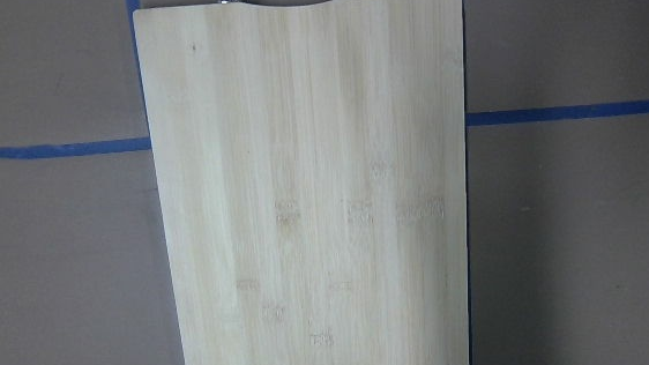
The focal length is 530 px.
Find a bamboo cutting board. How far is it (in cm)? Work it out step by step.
Position in the image: (306, 125)
Edge pixels: (162, 207), (464, 195)
Span in pixels = √((464 - 162)² + (207 - 195)²) = 302 px
Actual span ≈ 23.8 cm
Distance from the camera = focal length × actual span / span in pixels = 530 × 23.8 / 302 = 41.8 cm
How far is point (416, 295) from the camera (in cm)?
43.5
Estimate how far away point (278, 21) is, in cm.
38.6
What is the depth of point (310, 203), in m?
0.417
